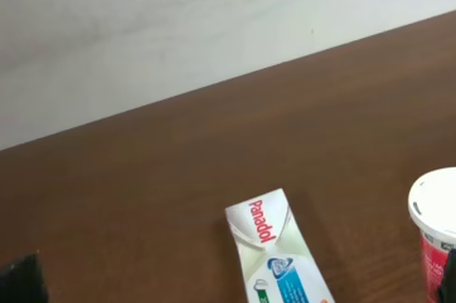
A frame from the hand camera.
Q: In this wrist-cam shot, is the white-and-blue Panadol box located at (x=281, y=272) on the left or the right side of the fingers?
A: right
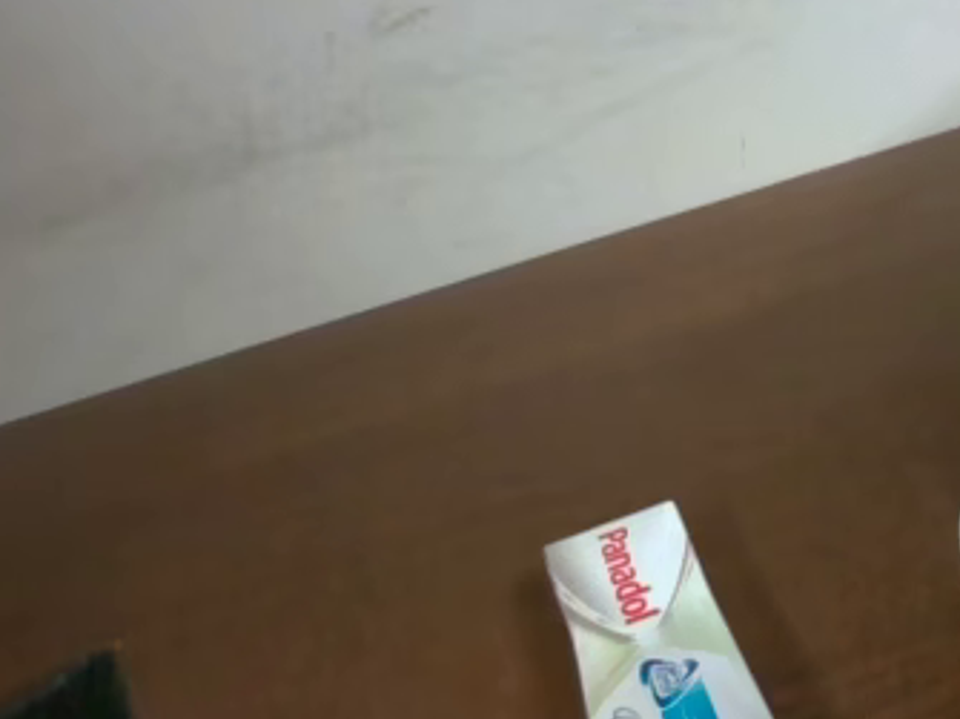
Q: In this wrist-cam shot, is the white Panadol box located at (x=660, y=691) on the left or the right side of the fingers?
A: right
